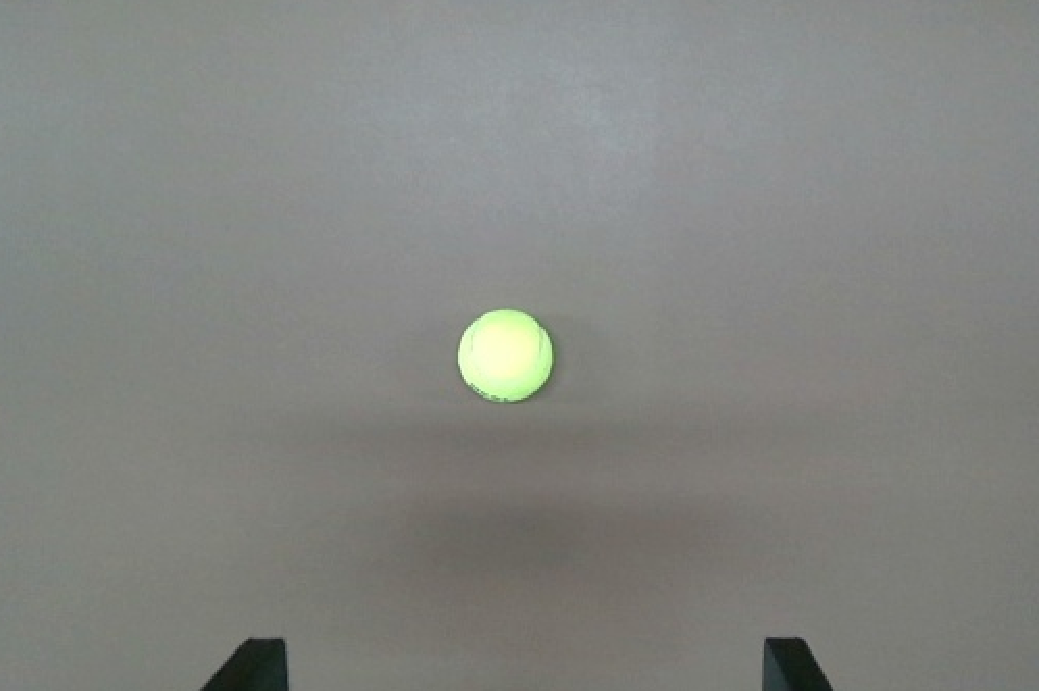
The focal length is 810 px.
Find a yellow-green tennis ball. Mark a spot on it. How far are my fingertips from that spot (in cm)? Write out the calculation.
Where the fingertips would meet: pixel (528, 651), depth ≈ 16.4 cm
Yellow-green tennis ball: pixel (504, 356), depth ≈ 56.1 cm
Forward = object depth - fingertip depth = 56.1 - 16.4 = 39.7 cm
Right of the fingertips ≈ -4.1 cm
Down from the fingertips ≈ -5.5 cm
Straight-line distance = √(forward² + right² + down²) = √(39.7² + (-4.1)² + (-5.5)²) = 40.3 cm
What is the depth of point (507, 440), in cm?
61.8
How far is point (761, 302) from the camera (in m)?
0.606
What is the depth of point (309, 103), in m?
0.583
